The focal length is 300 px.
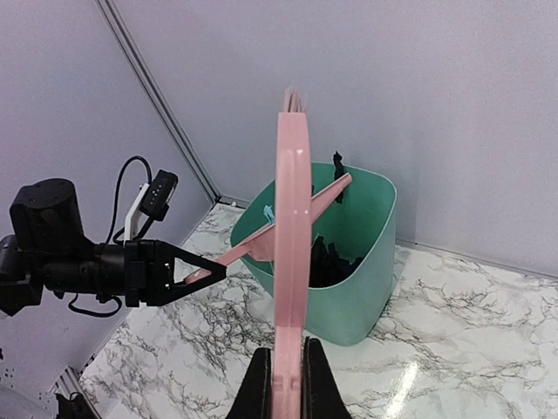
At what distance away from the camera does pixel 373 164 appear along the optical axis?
1.758 ft

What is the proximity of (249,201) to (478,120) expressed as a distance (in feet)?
2.214

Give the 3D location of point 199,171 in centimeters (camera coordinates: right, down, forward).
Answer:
(-22.9, -11.2, 92.8)

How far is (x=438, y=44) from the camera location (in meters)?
0.315

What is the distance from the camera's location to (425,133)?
425 mm

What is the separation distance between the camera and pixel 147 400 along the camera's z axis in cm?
53.4

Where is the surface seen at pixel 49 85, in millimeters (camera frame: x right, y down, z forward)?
(-521, -283, 530)

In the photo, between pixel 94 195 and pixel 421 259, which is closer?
pixel 421 259

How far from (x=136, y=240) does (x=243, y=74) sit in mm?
416

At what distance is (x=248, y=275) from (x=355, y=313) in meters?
0.353

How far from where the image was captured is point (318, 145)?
1.910ft

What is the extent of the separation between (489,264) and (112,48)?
1025 millimetres

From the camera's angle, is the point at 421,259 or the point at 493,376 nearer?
the point at 493,376

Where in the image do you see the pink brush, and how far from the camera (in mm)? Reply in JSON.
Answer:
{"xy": [289, 263], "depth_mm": 79}

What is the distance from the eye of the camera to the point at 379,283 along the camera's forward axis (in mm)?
409

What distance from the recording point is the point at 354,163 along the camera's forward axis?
0.562 meters

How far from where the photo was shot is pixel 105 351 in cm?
66.6

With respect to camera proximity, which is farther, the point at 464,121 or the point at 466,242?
the point at 466,242
